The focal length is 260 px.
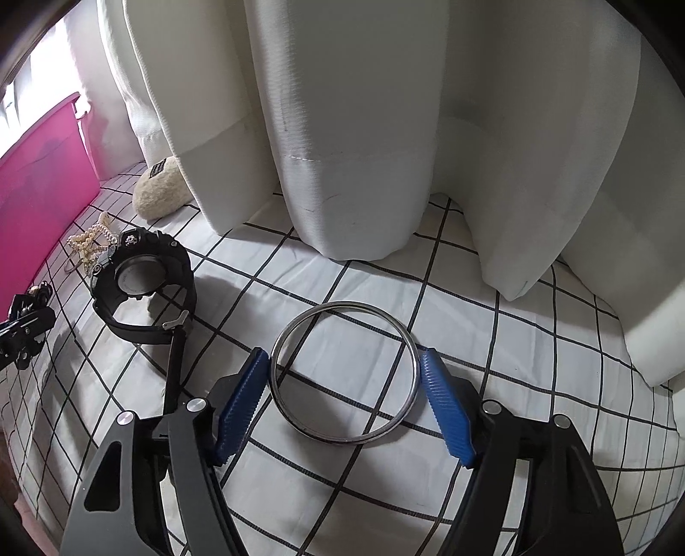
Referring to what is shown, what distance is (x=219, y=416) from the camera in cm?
7.0

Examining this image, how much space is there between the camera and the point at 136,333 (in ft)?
0.348

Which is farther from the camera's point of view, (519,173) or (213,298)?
(213,298)

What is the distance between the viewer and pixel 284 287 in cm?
15.3

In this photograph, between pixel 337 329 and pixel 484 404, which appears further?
pixel 337 329

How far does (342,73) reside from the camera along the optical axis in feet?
0.237

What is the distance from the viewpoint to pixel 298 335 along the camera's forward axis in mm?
136

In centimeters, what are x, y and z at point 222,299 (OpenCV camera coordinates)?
(-7.4, 0.4, 14.9)

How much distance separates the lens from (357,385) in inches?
4.77

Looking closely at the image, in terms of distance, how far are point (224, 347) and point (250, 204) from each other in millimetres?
106

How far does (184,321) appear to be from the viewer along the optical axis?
118mm

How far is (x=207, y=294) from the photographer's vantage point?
0.497 feet

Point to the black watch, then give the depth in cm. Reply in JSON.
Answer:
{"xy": [137, 274], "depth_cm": 12.1}

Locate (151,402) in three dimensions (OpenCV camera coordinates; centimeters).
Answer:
(-10.9, 6.2, 11.1)

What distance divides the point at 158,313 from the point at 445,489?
0.192 meters

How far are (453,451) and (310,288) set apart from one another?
11.3 centimetres

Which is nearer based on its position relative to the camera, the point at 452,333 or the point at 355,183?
the point at 355,183

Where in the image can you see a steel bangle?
[345,368]

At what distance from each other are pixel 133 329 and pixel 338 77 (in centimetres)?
14.7
